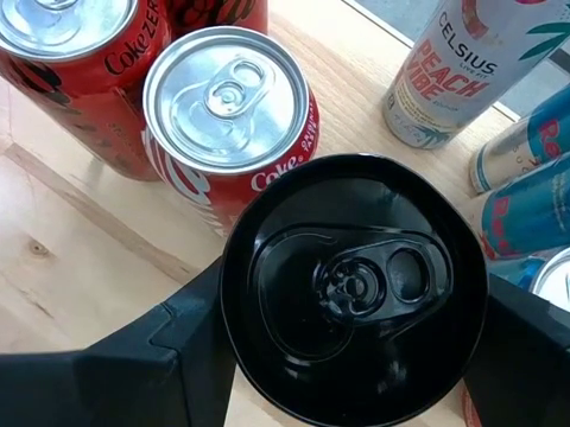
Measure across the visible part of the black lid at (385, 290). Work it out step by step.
Actual size ≈ 5.6 cm
Edge pixels: (221, 290), (486, 290)
Size in pixels = 486 - 221 = 265 px
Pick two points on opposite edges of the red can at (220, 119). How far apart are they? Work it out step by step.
Actual size ≈ 6.0 cm
Edge pixels: (160, 174), (290, 57)
Size in pixels = sqrt((290 - 160)^2 + (174 - 57)^2) = 175 px
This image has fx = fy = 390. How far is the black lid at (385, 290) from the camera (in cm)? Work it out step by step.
Depth = focal length * actual size / size in pixels = 390 * 5.6 / 265 = 8.2 cm
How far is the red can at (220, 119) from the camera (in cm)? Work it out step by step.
Depth = focal length * actual size / size in pixels = 390 * 6.0 / 175 = 13.4 cm
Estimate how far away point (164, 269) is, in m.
0.275
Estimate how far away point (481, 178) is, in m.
0.256
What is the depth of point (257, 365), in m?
0.076
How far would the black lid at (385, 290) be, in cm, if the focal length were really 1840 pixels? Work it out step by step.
Depth = focal length * actual size / size in pixels = 1840 * 5.6 / 265 = 38.9 cm
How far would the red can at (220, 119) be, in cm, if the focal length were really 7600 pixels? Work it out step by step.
Depth = focal length * actual size / size in pixels = 7600 * 6.0 / 175 = 260.6 cm
